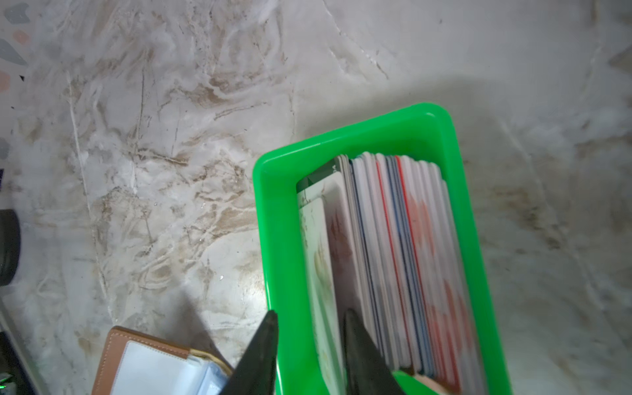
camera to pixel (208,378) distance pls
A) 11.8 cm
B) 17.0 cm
B
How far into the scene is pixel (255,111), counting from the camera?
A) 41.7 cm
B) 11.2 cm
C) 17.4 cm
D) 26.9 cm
C
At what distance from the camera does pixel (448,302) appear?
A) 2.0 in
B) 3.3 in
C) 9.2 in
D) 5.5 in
B
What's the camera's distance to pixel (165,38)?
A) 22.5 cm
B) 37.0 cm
A
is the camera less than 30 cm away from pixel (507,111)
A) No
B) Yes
B
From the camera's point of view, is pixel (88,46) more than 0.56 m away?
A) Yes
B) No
B
